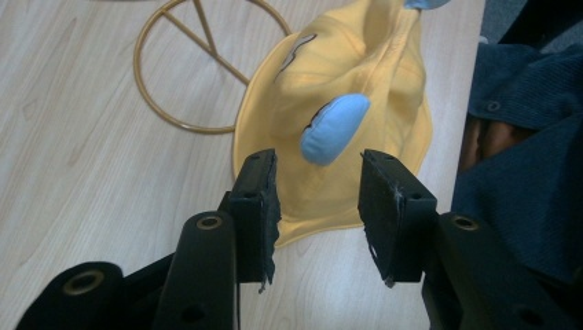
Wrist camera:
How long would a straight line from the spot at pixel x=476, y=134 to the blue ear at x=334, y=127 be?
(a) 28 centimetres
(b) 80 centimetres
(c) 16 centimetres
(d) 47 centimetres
a
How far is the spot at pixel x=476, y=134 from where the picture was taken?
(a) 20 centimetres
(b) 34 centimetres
b
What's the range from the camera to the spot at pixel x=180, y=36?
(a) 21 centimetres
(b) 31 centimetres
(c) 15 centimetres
b
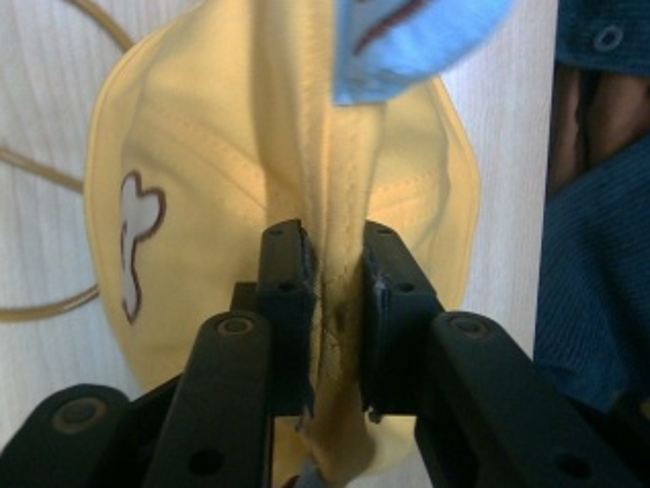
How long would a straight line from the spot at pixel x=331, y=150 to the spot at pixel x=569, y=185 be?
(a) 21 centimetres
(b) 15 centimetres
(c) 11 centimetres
a
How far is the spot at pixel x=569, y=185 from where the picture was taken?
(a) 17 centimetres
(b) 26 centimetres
b
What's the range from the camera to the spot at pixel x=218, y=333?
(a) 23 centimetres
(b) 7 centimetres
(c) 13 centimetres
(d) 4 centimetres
b
